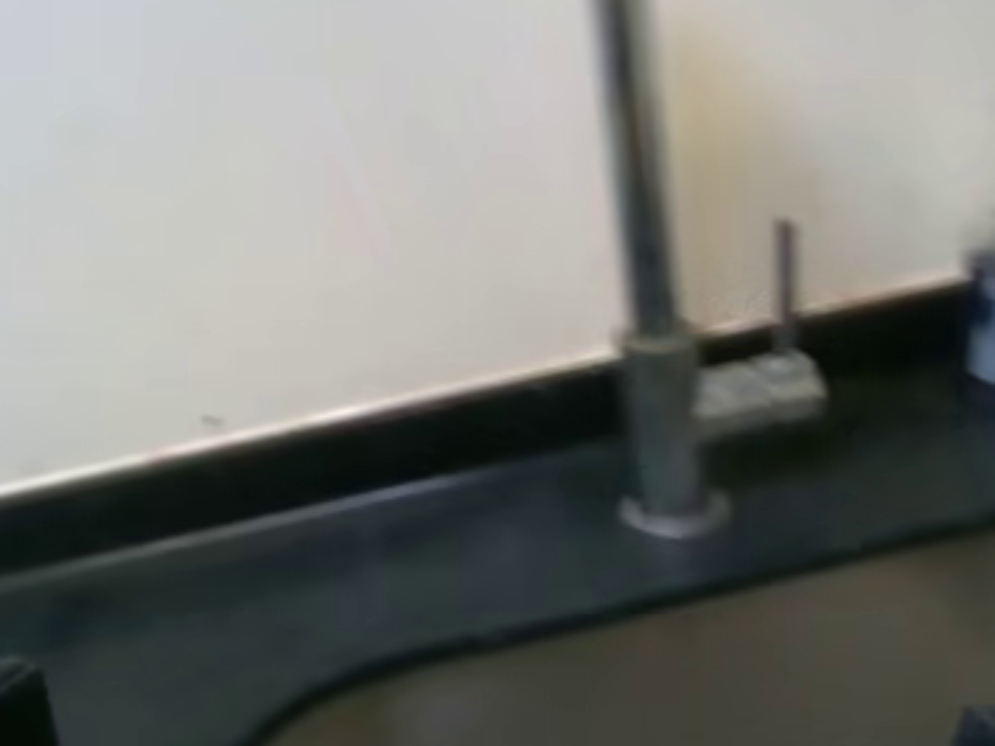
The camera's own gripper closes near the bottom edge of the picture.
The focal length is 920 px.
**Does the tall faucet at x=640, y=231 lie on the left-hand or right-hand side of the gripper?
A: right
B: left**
A

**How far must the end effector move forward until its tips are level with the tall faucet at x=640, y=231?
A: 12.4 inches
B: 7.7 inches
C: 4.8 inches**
A

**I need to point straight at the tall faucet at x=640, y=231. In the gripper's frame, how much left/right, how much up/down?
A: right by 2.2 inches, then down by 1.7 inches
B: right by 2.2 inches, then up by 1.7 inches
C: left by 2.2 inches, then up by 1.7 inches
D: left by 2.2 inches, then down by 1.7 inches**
A

